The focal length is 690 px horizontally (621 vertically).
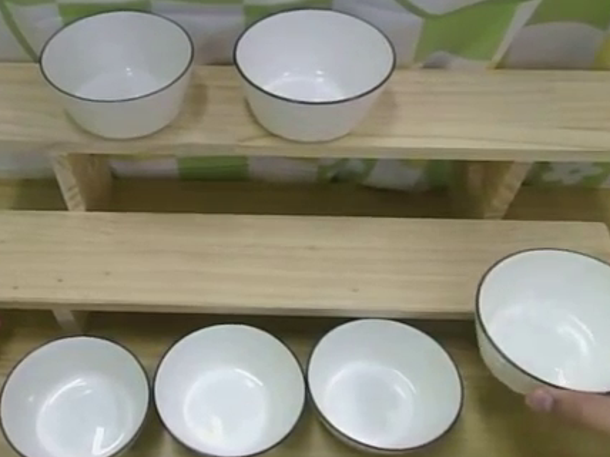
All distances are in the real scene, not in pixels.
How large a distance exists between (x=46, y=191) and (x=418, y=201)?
0.394 meters

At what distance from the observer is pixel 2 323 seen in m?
0.575

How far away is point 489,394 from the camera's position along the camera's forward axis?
0.589 m

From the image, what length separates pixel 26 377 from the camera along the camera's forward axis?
51.3 centimetres

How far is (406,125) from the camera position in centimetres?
53.7

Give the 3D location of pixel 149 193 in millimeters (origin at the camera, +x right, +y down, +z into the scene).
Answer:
(-168, -41, 729)

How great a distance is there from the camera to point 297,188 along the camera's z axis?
0.734 m

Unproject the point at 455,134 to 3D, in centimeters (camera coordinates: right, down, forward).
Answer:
(11.3, -7.9, 53.6)

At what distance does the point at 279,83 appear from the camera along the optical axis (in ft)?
1.725

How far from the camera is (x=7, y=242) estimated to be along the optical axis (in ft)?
1.855

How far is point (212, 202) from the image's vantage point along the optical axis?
740 mm

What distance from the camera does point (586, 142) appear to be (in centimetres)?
54.3

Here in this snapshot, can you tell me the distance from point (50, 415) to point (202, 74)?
0.322 meters

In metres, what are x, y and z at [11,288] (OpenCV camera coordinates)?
(-0.239, 0.054, 0.540)
